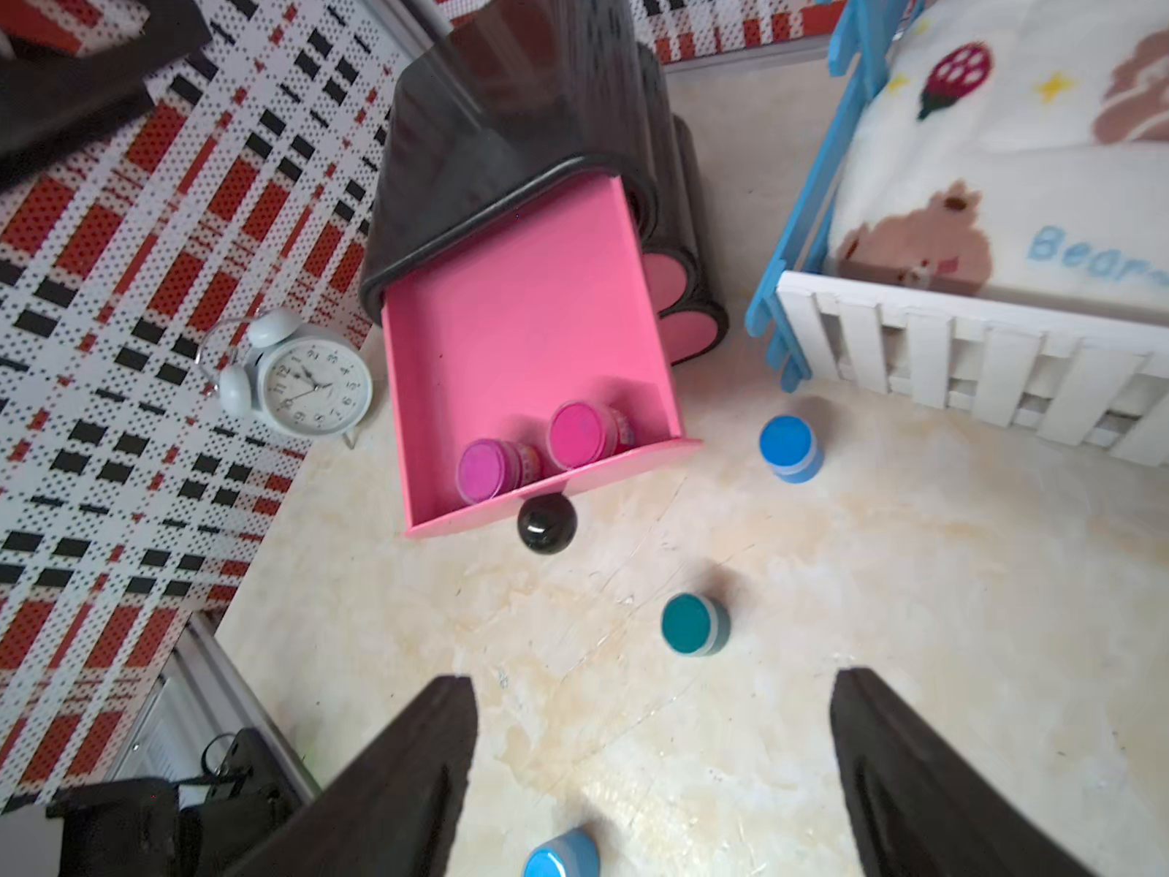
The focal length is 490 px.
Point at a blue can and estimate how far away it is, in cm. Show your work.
Location: (790, 449)
Edge pixels: (767, 461), (816, 437)
Size in the image = sqrt((816 - 767)^2 + (461 - 437)^2) = 55 px
Real size: about 3.1 cm
Depth = focal length * real size / size in the image = 490 * 3.1 / 55 = 27.6 cm
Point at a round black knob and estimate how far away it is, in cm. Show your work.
Location: (546, 522)
Edge pixels: (517, 524), (576, 524)
Size in the image = 576 - 517 = 59 px
Real size: about 3.0 cm
Depth = focal length * real size / size in the image = 490 * 3.0 / 59 = 24.9 cm
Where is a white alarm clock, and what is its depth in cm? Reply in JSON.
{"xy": [302, 385], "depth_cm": 51.3}
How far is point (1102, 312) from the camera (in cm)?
20.8
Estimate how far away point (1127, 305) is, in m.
0.203
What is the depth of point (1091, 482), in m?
0.252
